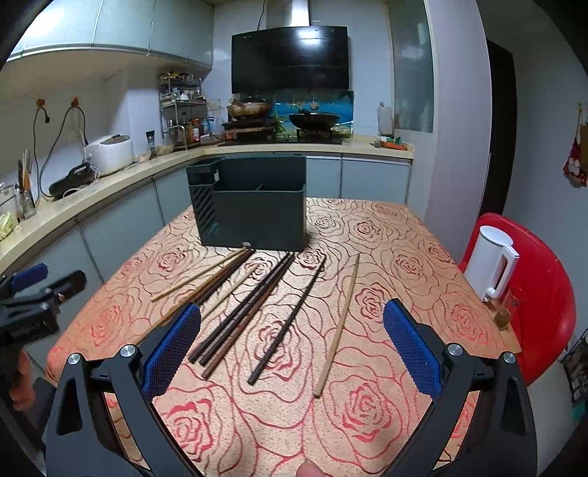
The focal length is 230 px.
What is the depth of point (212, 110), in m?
1.562
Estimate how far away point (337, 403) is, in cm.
17.1
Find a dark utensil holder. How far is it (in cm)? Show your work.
Location: (254, 216)
Edge pixels: (246, 156), (247, 246)
Size in the image = sqrt((247 - 246)^2 + (246 - 156)^2) = 90 px
Real size ≈ 16.4 cm
Depth = focal length * real size / size in the image = 230 * 16.4 / 90 = 41.9 cm
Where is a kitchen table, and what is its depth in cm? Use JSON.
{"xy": [396, 235], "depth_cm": 45.4}
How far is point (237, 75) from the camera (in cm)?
130.5
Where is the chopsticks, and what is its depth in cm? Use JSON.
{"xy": [256, 304], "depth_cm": 29.4}
